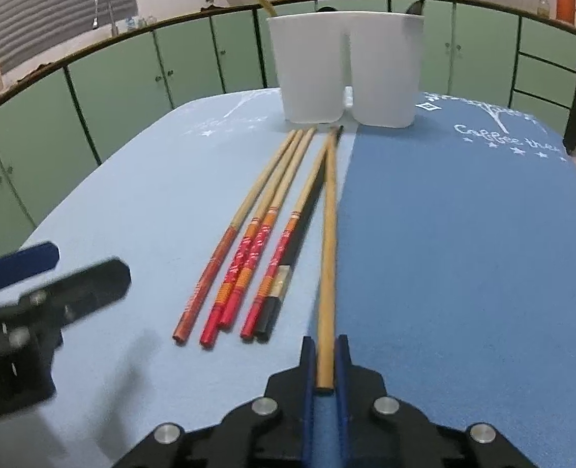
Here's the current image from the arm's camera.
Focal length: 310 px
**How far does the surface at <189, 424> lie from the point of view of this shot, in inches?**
It's roughly 4.2 inches from the lens.

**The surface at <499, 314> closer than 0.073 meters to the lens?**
No

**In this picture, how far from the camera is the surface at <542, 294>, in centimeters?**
It's 12.4 centimeters away.

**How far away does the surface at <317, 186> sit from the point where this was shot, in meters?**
Maybe 0.222 meters.

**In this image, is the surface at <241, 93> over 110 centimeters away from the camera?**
No

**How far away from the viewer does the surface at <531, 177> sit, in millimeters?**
Approximately 209 millimeters.

